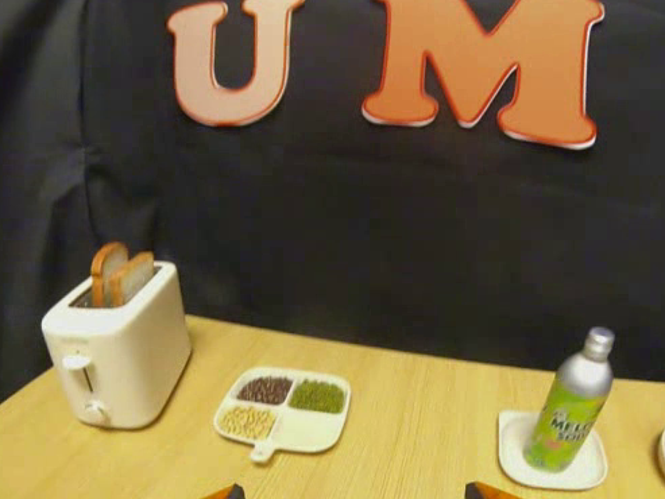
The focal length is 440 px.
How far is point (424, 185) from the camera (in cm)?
64.9
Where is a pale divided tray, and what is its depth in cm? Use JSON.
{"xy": [283, 413], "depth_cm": 53.3}
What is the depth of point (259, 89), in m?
0.644
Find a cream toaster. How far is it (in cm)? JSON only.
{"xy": [119, 355], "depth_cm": 43.6}
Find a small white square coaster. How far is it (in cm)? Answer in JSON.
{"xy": [561, 480], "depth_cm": 43.3}
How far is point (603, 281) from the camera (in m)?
0.630
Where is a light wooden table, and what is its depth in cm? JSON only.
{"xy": [402, 483], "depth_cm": 44.8}
